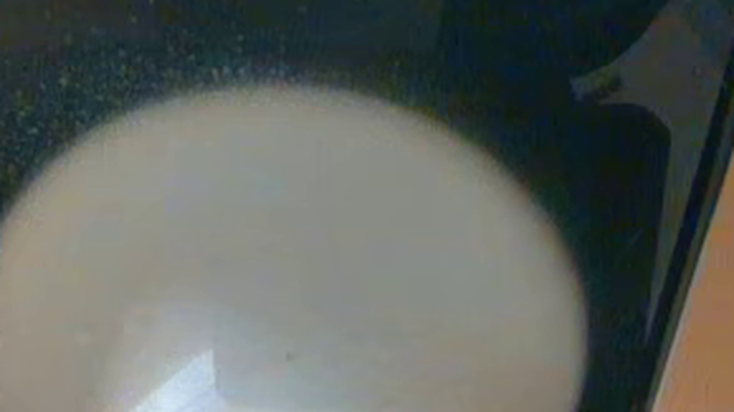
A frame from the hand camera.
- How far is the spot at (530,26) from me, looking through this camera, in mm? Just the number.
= 68
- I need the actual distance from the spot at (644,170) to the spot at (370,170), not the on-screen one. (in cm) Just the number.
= 2.3
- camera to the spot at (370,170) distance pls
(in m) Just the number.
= 0.071
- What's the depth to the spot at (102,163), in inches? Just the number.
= 2.7
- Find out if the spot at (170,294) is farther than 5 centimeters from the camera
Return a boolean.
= true
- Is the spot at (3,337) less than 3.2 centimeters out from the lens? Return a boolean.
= false
